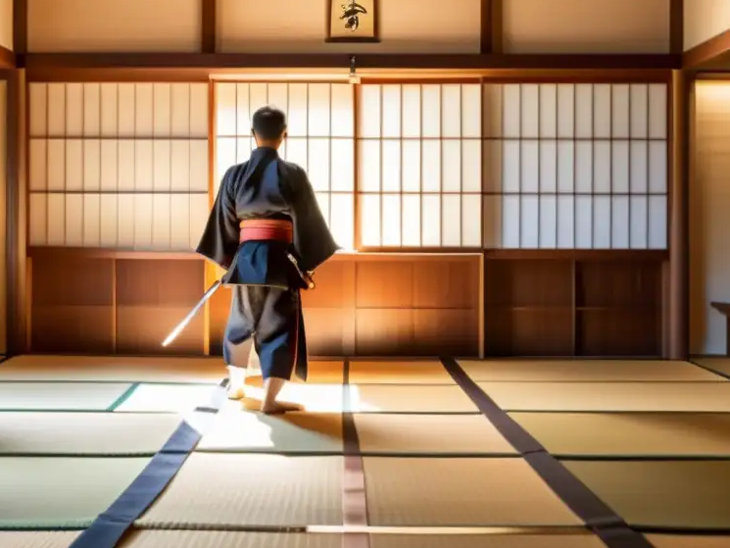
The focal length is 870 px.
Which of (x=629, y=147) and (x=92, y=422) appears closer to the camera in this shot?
(x=92, y=422)

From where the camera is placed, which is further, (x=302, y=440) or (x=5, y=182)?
(x=5, y=182)

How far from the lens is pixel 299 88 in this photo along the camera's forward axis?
589 cm

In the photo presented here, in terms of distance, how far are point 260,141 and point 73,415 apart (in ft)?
4.89

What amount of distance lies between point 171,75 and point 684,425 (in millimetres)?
3937

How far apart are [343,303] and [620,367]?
1832mm

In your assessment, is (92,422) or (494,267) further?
(494,267)

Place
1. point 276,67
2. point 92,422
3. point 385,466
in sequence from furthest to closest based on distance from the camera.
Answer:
point 276,67
point 92,422
point 385,466

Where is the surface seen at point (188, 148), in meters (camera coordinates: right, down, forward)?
(-1.20, -0.85, 5.92)

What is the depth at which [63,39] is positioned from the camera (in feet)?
19.1

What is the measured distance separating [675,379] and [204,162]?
3298 millimetres

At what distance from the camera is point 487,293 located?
595cm

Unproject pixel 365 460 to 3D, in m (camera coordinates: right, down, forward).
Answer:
(0.00, 0.65, 3.07)

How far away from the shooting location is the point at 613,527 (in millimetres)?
2311

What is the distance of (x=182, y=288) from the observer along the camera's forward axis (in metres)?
5.91

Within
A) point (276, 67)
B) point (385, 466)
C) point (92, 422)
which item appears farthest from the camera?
point (276, 67)

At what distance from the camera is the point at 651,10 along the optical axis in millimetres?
5858

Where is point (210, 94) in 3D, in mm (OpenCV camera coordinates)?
(-1042, -1207, 5850)

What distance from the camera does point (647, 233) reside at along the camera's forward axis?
19.5 ft

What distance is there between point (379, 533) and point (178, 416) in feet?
5.85

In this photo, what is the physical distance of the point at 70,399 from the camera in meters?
4.22

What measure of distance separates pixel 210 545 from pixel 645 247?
449 cm

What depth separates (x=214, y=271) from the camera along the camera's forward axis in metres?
5.82
